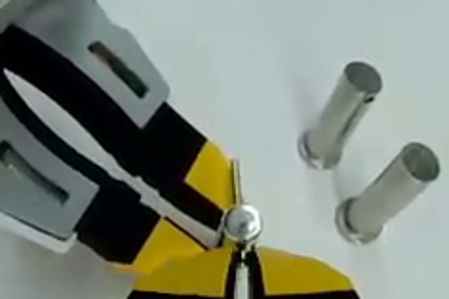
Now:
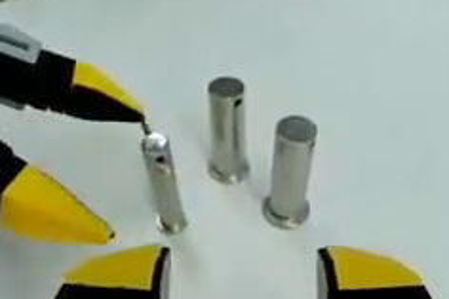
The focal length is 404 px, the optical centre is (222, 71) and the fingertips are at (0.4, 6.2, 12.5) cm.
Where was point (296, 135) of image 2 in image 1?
[419, 171]
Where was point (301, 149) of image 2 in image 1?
[414, 185]
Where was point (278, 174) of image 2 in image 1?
[375, 193]
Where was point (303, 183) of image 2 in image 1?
[392, 212]
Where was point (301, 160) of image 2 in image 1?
[406, 193]
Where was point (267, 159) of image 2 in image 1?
[368, 166]
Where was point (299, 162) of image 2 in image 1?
[403, 193]
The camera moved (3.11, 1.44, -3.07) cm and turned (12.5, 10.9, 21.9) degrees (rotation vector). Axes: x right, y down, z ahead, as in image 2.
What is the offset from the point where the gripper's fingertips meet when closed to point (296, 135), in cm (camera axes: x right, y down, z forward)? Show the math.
In image 1: (419, 171)
Lens distortion: too large to triangulate
Depth by eye ≈ 17.9 cm
Right of the camera = (x - centre x) · depth / focal length = (296 - 222) · 17.9 / 404 = 3.3 cm
Down from the camera = (y - centre y) · depth / focal length = (135 - 71) · 17.9 / 404 = 2.8 cm
From the fingertips = (right, down, depth) - fingertips = (3.3, 2.8, 17.9) - (0.4, 6.2, 12.5) = (2.9, -3.4, 5.4) cm
Between the fingers? no
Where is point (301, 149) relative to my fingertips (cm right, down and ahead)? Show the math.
In image 1: (414, 185)
Lens distortion: too large to triangulate
Depth by eye ≈ 17.7 cm
Right of the camera = (x - centre x) · depth / focal length = (301 - 222) · 17.7 / 404 = 3.5 cm
Down from the camera = (y - centre y) · depth / focal length = (149 - 71) · 17.7 / 404 = 3.4 cm
From the fingertips = (right, down, depth) - fingertips = (3.5, 3.4, 17.7) - (0.4, 6.2, 12.5) = (3.1, -2.8, 5.2) cm
Between the fingers? no
